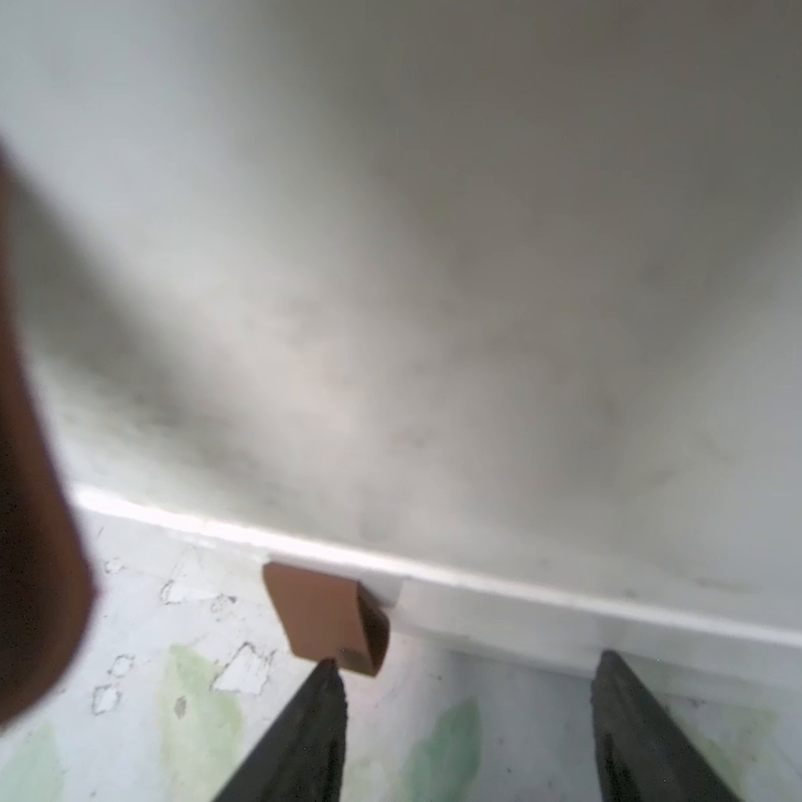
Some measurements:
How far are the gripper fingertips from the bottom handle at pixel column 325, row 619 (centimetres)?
3.4
